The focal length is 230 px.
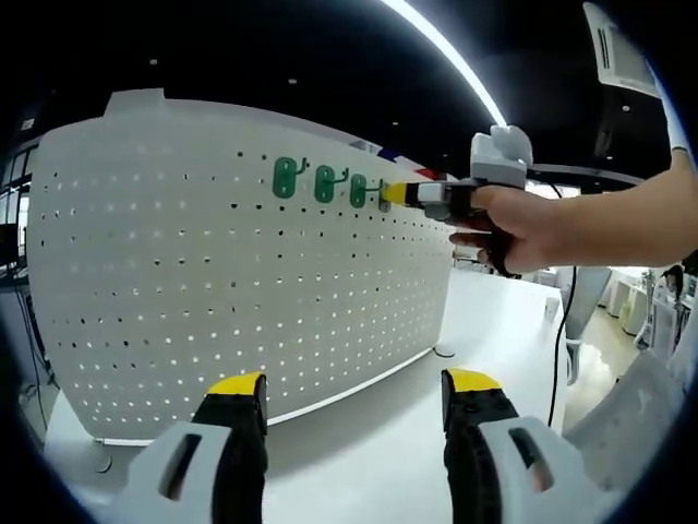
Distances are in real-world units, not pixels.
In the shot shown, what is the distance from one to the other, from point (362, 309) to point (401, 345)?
0.486 feet

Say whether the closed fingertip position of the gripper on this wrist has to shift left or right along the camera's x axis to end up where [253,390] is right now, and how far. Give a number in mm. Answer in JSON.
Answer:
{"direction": "left", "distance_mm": 39}

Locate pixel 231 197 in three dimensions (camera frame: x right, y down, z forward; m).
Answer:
(-0.115, -0.066, 0.192)

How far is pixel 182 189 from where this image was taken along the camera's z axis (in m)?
0.159

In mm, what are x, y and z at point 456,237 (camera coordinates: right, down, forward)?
(134, -37, 273)

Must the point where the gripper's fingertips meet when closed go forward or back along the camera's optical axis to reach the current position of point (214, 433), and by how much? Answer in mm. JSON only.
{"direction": "back", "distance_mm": 77}

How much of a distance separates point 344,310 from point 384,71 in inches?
106.80

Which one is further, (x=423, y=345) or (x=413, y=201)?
(x=423, y=345)

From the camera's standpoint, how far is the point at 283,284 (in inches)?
9.62

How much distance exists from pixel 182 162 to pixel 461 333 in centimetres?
71.5

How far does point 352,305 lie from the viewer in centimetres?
31.7

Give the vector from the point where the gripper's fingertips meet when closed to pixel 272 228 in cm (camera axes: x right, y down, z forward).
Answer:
(-8.0, -8.9, 10.2)

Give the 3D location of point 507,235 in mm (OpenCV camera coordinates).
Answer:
(173, -35, 212)

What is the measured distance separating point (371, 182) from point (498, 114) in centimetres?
290.3

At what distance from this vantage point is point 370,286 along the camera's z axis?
13.11 inches

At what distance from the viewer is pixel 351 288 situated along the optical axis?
0.310 meters

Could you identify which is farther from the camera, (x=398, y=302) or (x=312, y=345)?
(x=398, y=302)

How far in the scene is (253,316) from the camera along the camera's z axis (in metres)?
0.227

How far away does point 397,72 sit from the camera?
184.9cm

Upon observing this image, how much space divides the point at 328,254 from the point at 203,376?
207 millimetres

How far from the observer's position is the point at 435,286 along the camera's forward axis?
46.4 centimetres

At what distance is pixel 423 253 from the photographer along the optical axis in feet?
1.352

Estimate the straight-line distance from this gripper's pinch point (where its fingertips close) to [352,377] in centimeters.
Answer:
25.5

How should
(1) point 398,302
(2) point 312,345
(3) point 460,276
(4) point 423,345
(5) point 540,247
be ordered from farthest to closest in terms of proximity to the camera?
(3) point 460,276
(4) point 423,345
(1) point 398,302
(2) point 312,345
(5) point 540,247

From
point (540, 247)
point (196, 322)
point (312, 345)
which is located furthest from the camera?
point (312, 345)

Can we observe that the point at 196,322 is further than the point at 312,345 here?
No

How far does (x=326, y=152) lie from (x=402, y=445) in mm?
386
